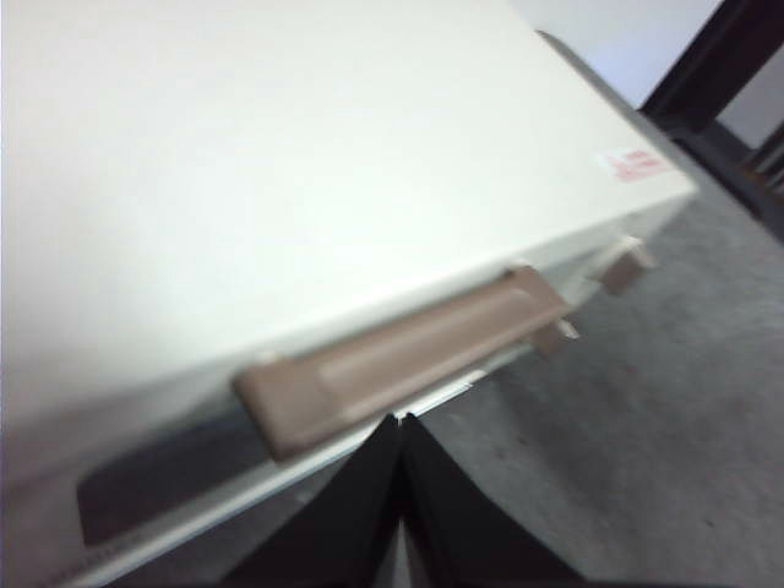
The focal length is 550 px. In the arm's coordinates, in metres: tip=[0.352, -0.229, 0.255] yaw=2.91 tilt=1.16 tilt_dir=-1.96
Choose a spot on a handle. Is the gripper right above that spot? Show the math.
Handle: at (404, 355)
Going straight down, the gripper lands at: (375, 475)
Error right in the image ≈ 0.011 m
Error up in the image ≈ 0.049 m
Image right, in the arm's axes = (cos(yaw), sin(yaw)) = (cos(2.91), sin(2.91)) = (-0.973, 0.230)
Image up, in the arm's axes = (-sin(yaw), cos(yaw)) = (-0.230, -0.973)
Move = error right * image right + error up * image up = 0.011 * (-0.973, 0.230) + 0.049 * (-0.230, -0.973) = (-0.022, -0.045) m
Target = tip + move = (0.352, -0.229) + (-0.022, -0.045) = (0.330, -0.274) m
Distance to move = sqrt((-0.022)^2 + (-0.045)^2) = 0.050 m
Lined up (within 0.02 m)? 0.050 >= 0.02, so no
